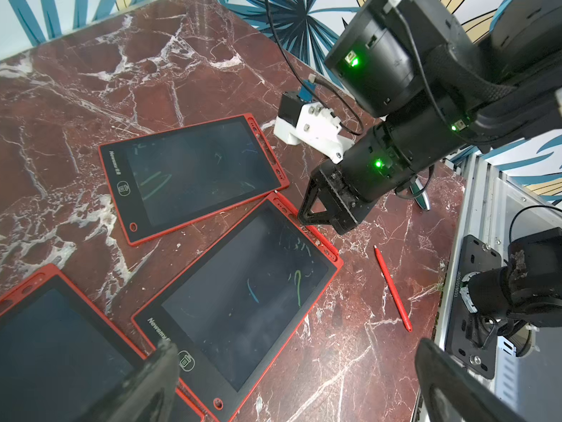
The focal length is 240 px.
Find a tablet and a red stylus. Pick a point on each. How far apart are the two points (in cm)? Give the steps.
Tablet: at (181, 174), depth ≈ 33.5 cm
Red stylus: at (379, 254), depth ≈ 36.6 cm
Offset in the image plane ≈ 30.7 cm
Depth offset = 36.6 - 33.5 = 3.1 cm
Straight-line distance = √(offset in the image plane² + depth offset²) = √(30.7² + 3.1²) = 30.9 cm
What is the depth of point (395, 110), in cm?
18.0
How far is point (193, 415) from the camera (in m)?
0.235
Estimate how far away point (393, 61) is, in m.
0.157
